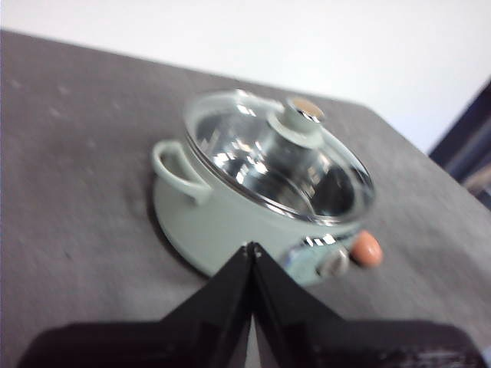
Query: With respect to the gripper, is the pot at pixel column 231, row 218 located on the left or on the right?
Result: left
Query: How deep is the pot relative to the fingertips, in the gripper's pointing direction, in millimetres?
Result: roughly 172 millimetres
